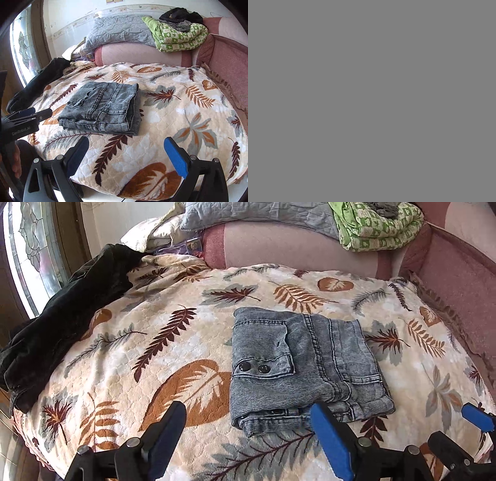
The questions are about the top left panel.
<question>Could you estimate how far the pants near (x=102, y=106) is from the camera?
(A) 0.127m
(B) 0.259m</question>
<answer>(B)</answer>
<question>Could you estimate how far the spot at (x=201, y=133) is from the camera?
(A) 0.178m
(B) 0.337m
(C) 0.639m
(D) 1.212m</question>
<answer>(A)</answer>
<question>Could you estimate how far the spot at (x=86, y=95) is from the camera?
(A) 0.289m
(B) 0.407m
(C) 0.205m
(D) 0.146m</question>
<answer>(A)</answer>
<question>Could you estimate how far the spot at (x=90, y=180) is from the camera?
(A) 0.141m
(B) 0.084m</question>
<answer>(A)</answer>
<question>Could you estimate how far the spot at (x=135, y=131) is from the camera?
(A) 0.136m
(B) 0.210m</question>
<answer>(B)</answer>
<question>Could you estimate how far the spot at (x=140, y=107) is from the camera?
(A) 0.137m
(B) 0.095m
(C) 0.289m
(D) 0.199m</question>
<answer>(C)</answer>
